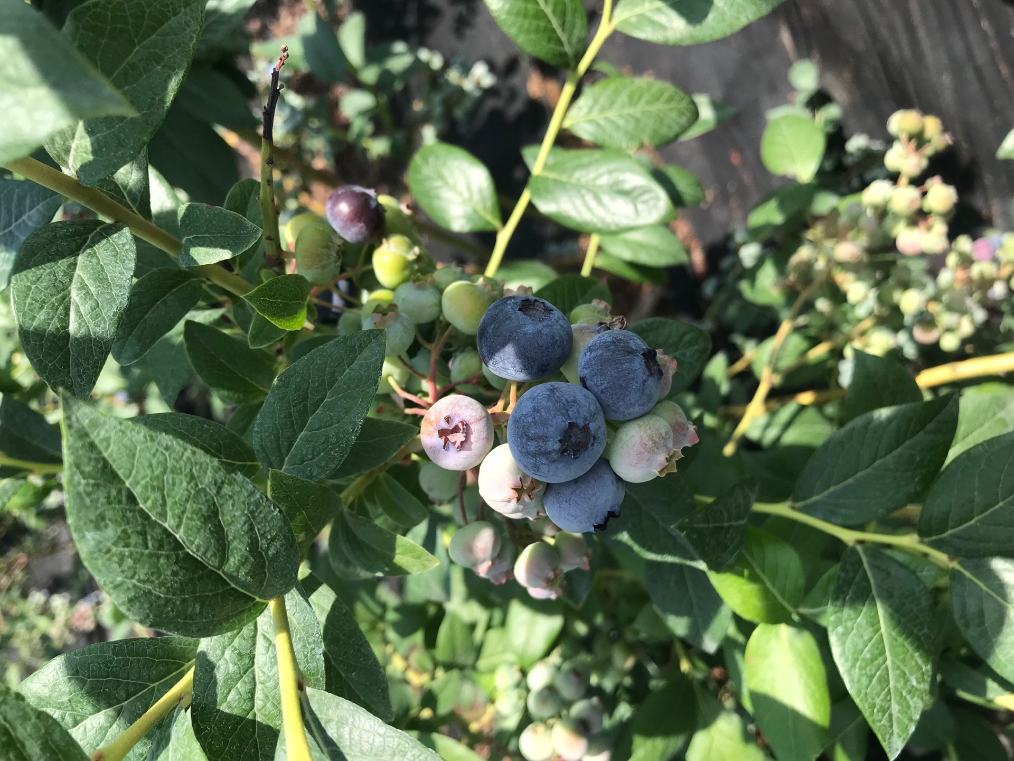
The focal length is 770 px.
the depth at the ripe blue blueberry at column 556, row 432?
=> Looks like 4.8 inches.
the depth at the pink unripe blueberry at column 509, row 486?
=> Looks like 5.3 inches.
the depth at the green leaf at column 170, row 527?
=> Looks like 4.2 inches.
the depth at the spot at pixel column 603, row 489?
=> Looks like 5.2 inches.
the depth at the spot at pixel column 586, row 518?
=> Looks like 5.3 inches.
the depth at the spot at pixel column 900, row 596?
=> Looks like 6.7 inches.
